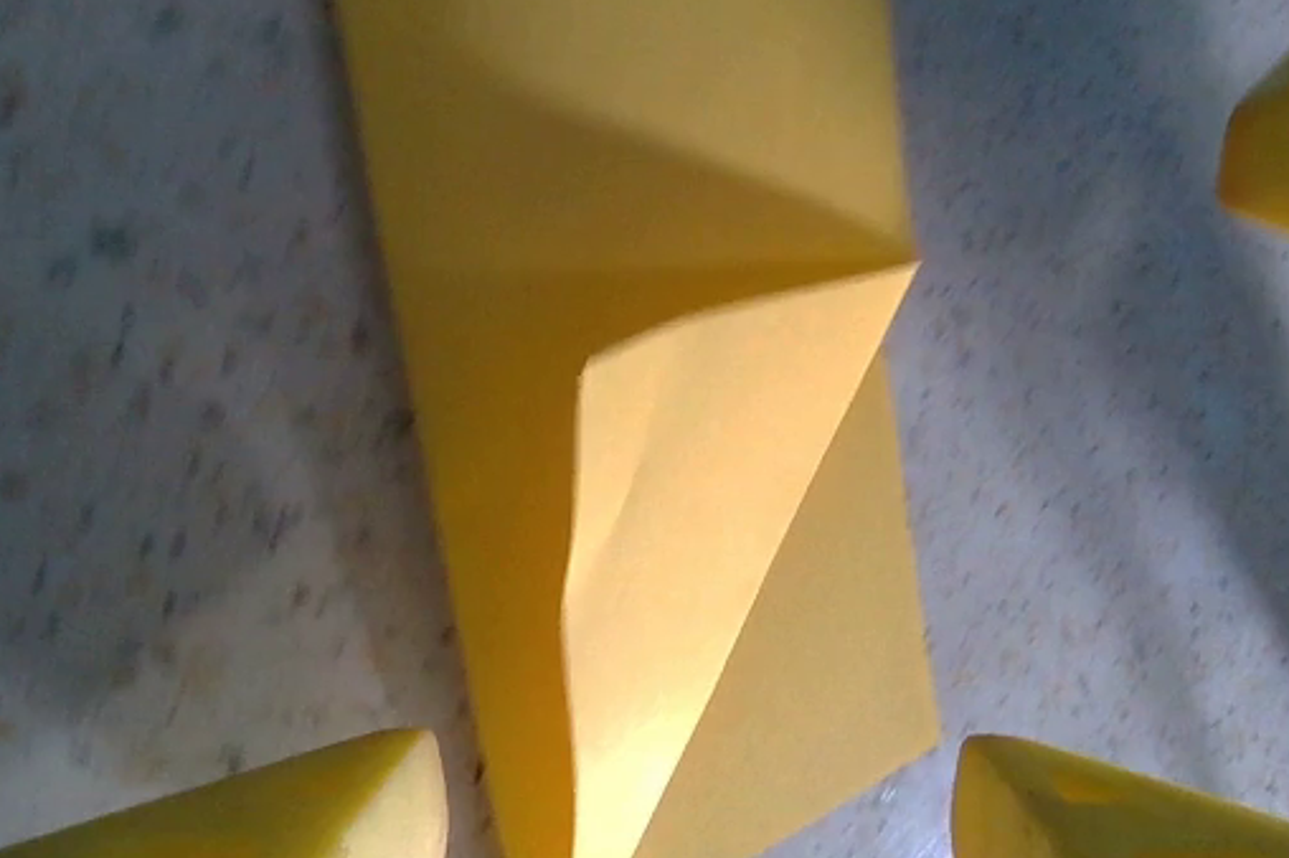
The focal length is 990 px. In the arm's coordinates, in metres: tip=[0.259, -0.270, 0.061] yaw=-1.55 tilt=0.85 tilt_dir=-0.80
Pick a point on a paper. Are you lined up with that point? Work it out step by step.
Paper: at (617, 34)
Going straight down, the gripper lands at: (485, 709)
Gap right in the image ≈ 0.023 m
Gap up in the image ≈ 0.097 m
Image right, in the arm's axes = (cos(yaw), sin(yaw)) = (cos(-1.55), sin(-1.55)) = (0.021, -1.000)
Image up, in the arm's axes = (-sin(yaw), cos(yaw)) = (1.000, 0.021)
Move = gap right × image right + gap up × image up = 0.023 × (0.021, -1.000) + 0.097 × (1.000, 0.021) = (0.097, -0.021) m
Target = tip + move = (0.259, -0.270) + (0.097, -0.021) = (0.356, -0.291) m
Length of the move = √(0.097² + (-0.021)²) = 0.099 m
Lined up (within 0.02 m)? 0.099 ≥ 0.02, so no
